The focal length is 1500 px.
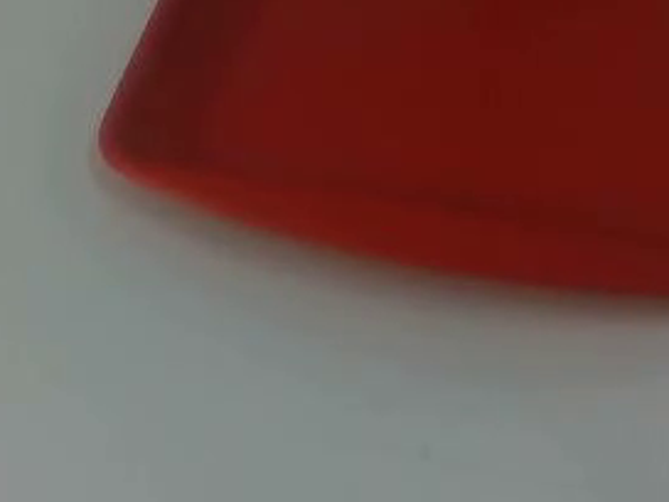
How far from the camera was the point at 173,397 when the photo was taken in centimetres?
47.1

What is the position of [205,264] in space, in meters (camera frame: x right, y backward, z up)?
(-0.044, -0.506, -0.005)

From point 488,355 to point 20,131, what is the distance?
19.1 cm

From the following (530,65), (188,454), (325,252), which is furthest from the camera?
(530,65)

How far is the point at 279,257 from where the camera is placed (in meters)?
0.508

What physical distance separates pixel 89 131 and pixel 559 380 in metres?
0.193

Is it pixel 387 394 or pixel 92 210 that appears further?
pixel 92 210

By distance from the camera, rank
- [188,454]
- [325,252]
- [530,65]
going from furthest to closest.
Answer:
1. [530,65]
2. [325,252]
3. [188,454]

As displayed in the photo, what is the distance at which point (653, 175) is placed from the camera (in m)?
0.528

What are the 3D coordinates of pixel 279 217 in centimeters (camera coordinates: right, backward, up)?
(-1.8, -48.9, 1.1)

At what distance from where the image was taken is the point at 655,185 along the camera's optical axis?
1.724 feet

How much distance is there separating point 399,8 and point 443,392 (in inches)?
6.96

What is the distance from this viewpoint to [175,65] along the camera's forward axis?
552 mm

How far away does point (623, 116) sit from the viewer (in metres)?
0.546

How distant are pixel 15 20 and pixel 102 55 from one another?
0.134 feet

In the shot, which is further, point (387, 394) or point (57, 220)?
point (57, 220)

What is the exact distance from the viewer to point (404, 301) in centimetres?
49.6

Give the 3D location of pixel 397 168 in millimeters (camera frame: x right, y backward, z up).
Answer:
(22, -530, 29)

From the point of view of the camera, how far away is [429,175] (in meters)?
0.527

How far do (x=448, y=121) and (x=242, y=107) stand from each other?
0.246ft

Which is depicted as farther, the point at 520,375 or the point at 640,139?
the point at 640,139

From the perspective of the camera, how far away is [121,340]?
48.5cm

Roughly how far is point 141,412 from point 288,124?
0.130 m
